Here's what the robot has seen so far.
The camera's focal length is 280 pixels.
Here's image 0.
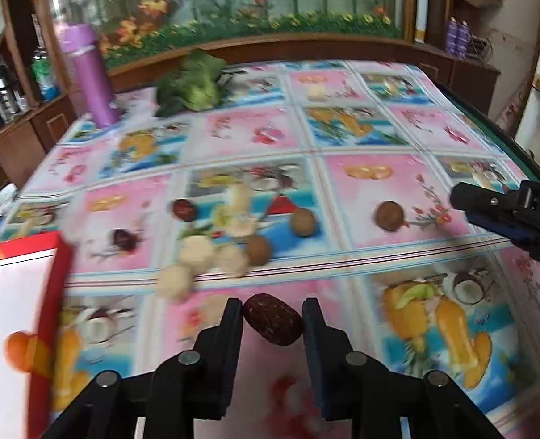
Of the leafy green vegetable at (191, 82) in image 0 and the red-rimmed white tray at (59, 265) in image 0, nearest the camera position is the red-rimmed white tray.
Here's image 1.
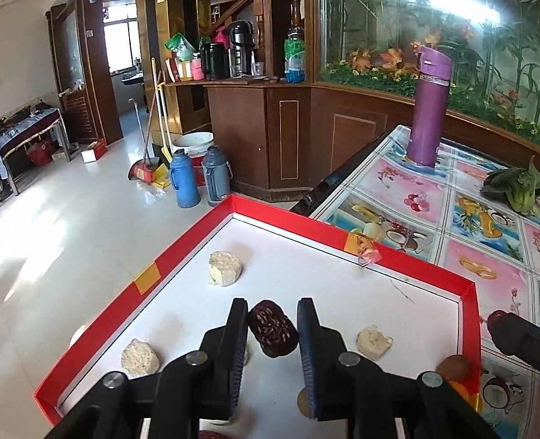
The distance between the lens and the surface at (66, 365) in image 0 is 5.6 inches.
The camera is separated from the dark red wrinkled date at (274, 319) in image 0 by 4.3 inches.
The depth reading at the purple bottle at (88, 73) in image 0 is 14.5 inches.
